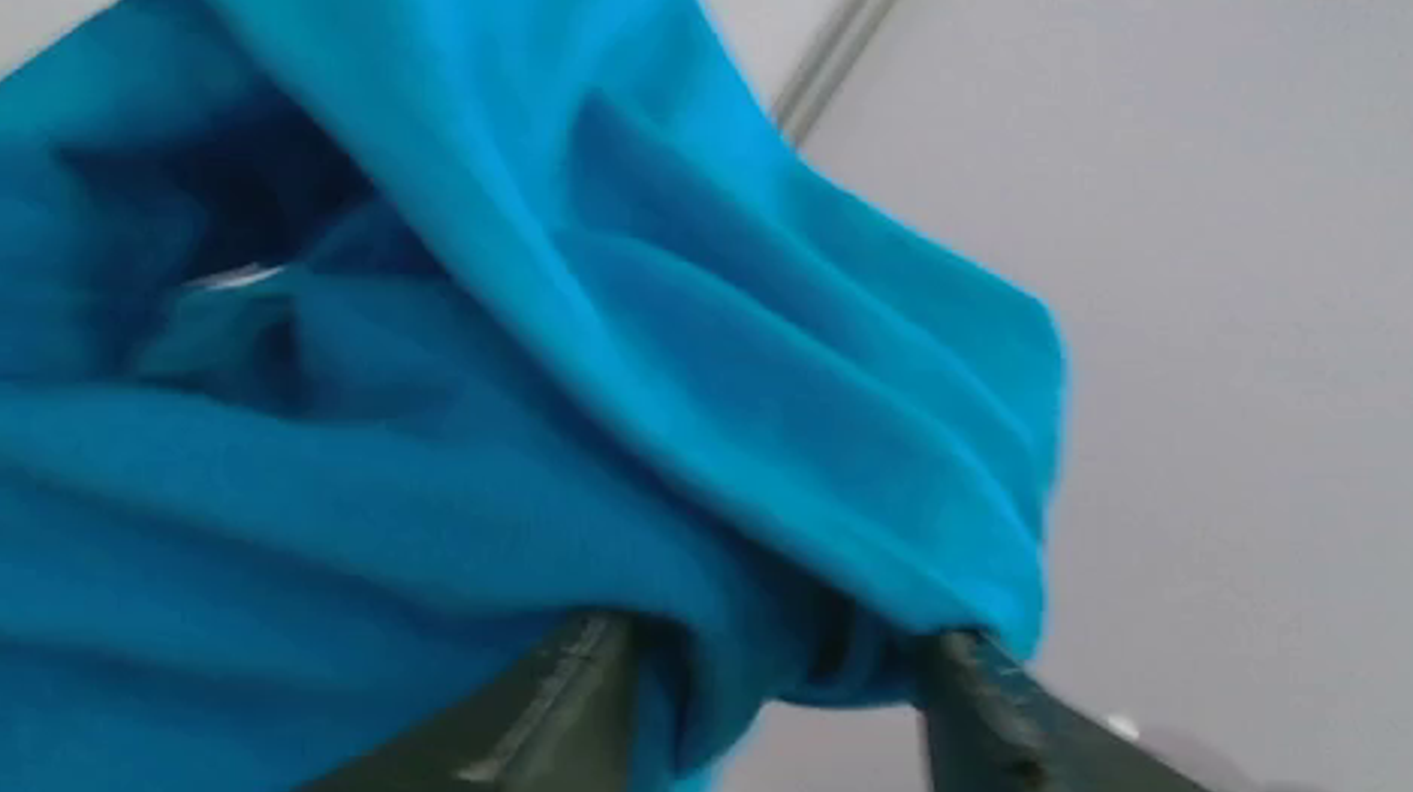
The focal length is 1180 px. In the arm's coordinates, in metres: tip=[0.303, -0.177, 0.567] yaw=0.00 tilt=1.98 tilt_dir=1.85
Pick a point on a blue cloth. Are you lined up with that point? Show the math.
Blue cloth: pixel (579, 347)
Going straight down, the gripper lands at: (772, 630)
Gap right in the picture ≈ -0.038 m
Gap up in the picture ≈ -0.009 m (as if seen from straight overhead; perspective puts the point's pixel above the landing spot)
Picture right, in the arm's axes = (cos(yaw), sin(yaw)) = (cos(0.00), sin(0.00)) = (1.000, 0.000)
Picture up, in the arm's axes = (-sin(yaw), cos(yaw)) = (0.000, 1.000)
Move = gap right · picture right + gap up · picture up = -0.038 · (1.000, 0.000) + (-0.009) · (0.000, 1.000) = (-0.038, -0.009) m
Goal = tip + move = (0.303, -0.177) + (-0.038, -0.009) = (0.265, -0.186) m
Distance to move = √((-0.038)² + (-0.009)²) = 0.039 m
Lined up (within 0.02 m)? 0.039 ≥ 0.02, so no
